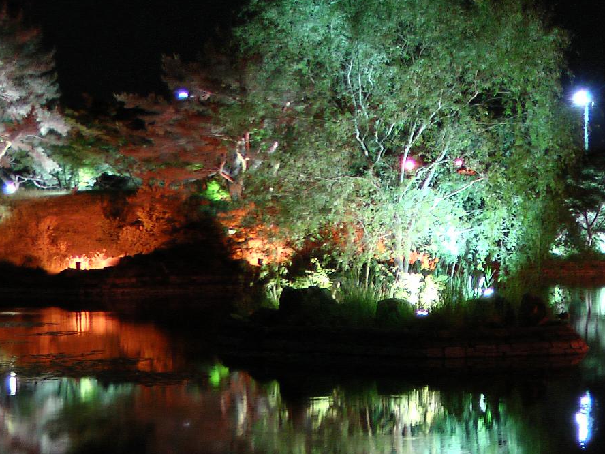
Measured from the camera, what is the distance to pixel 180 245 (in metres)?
35.9

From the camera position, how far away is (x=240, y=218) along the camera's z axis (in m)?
23.8

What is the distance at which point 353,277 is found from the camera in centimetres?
1649

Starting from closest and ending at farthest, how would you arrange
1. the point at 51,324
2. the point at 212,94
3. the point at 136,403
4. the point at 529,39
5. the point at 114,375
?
the point at 136,403, the point at 114,375, the point at 529,39, the point at 51,324, the point at 212,94

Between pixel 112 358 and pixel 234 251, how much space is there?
61.3 ft

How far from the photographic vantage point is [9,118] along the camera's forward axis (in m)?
41.8

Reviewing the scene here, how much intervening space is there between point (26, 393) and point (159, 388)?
1425 mm

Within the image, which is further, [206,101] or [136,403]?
[206,101]

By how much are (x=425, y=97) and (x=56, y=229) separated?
2437 cm

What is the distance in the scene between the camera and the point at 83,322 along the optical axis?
72.5ft

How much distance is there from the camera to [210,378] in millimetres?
12498

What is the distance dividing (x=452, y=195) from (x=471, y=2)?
2.99 m

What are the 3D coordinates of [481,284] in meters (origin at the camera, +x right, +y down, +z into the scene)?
(2.86, 0.92, 16.11)

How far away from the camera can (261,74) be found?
1704 centimetres

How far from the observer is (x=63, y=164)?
45203 millimetres

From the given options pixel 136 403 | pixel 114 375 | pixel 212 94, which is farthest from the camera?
pixel 212 94

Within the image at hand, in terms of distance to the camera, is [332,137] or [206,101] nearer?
[332,137]

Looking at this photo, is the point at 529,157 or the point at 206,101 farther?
the point at 206,101

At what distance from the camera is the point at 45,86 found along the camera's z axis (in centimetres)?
4202

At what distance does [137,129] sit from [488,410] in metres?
34.9

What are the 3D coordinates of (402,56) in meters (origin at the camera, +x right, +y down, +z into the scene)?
(1.54, -2.61, 15.64)

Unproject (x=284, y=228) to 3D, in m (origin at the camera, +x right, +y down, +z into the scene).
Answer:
(-0.28, 0.03, 16.52)

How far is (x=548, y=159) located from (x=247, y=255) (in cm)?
1324
